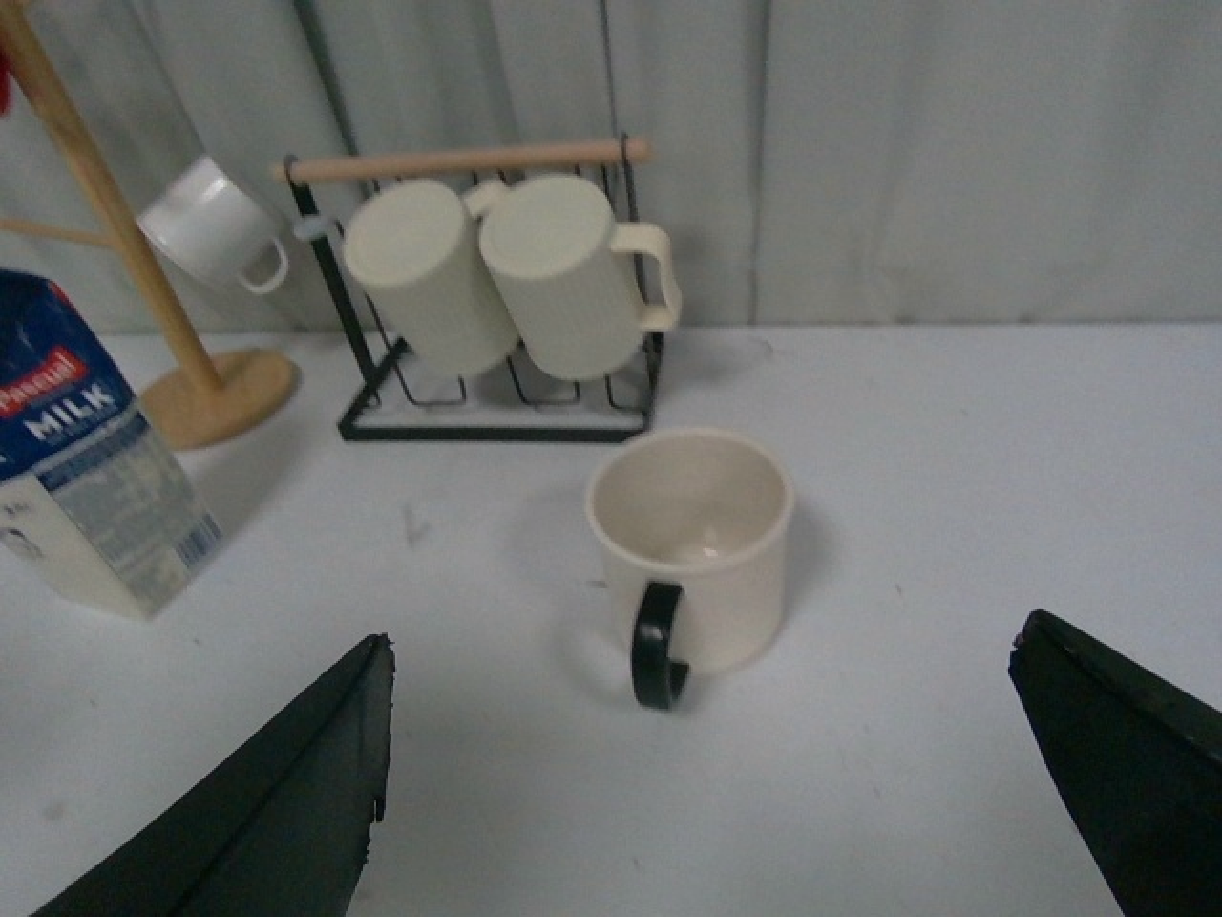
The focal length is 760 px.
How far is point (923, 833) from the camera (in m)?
0.301
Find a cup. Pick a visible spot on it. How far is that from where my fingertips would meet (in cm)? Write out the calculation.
Where the fingertips would meet: pixel (672, 638), depth ≈ 10.0 cm
Cup: pixel (690, 507), depth ≈ 41.1 cm
Ahead = object depth − fingertip depth = 41.1 − 10.0 = 31.1 cm
Right of the fingertips ≈ 3.4 cm
Down from the fingertips ≈ -0.1 cm
Straight-line distance = √(ahead² + right² + down²) = √(31.1² + 3.4² + (-0.1)²) = 31.3 cm
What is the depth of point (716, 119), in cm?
48.1
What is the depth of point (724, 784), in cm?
32.7
